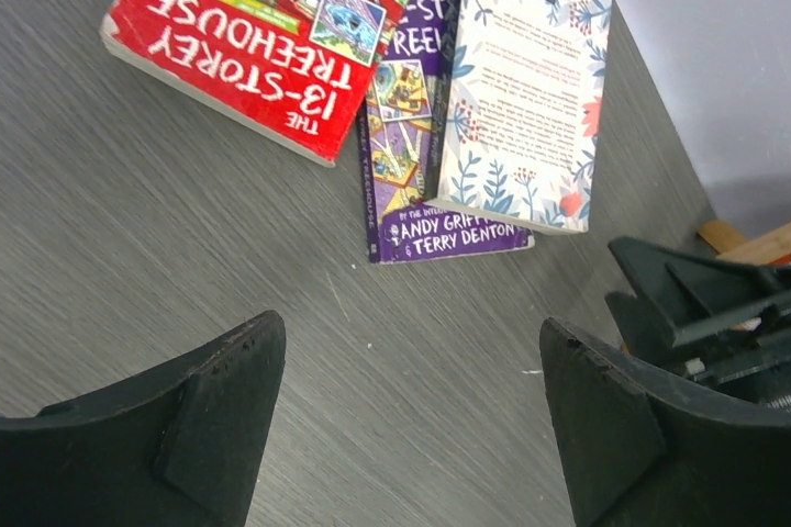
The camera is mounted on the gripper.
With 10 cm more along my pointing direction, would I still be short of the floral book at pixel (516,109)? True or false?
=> true
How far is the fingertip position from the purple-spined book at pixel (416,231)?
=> 0.178 m
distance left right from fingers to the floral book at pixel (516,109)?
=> right by 0.071 m
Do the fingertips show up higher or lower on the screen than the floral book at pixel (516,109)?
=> lower
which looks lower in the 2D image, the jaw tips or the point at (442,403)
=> the point at (442,403)
